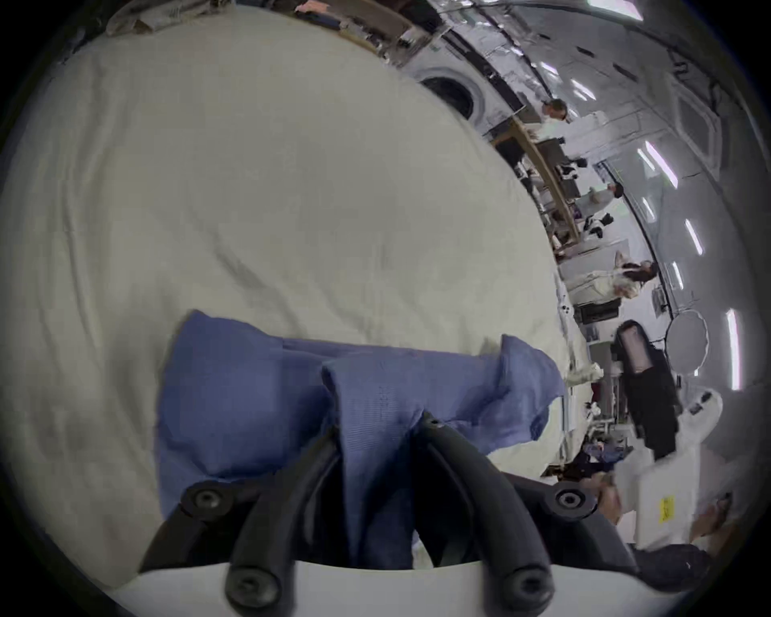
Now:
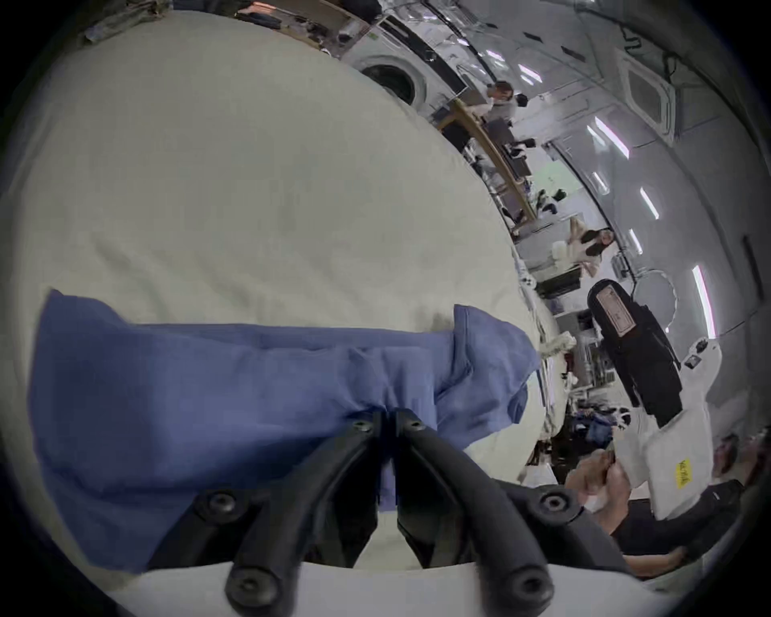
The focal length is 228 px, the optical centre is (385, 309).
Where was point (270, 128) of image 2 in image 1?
[363, 159]
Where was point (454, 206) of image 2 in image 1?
[507, 234]
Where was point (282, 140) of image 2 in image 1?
[374, 173]
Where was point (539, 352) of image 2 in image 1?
[565, 380]
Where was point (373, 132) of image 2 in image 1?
[443, 160]
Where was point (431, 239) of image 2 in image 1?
[487, 270]
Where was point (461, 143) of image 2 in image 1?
[515, 158]
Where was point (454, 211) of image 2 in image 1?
[507, 240]
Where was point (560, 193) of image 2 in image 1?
[608, 217]
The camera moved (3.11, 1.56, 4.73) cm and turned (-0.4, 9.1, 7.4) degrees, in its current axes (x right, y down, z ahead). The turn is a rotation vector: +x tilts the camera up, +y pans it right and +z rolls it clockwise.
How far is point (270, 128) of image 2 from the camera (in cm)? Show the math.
In image 1: (363, 159)
Lens distortion: too large to triangulate
Depth by eye ≈ 15.0 cm
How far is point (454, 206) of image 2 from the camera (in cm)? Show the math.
In image 1: (507, 234)
Lens distortion: too large to triangulate
Depth by eye ≈ 41.3 cm
